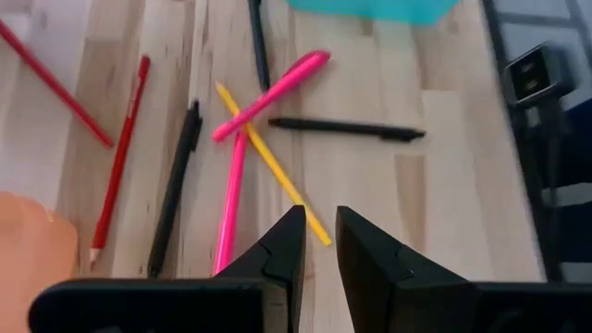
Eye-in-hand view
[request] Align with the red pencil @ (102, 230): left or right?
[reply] left
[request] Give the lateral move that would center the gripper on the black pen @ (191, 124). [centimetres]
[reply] left: 9.8 cm
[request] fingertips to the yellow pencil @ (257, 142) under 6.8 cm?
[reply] no
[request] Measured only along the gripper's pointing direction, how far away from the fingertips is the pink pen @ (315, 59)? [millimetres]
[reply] approximately 193 mm
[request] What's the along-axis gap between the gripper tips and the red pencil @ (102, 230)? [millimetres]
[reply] approximately 89 mm
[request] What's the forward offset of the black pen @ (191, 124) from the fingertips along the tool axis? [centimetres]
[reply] approximately 14.6 cm
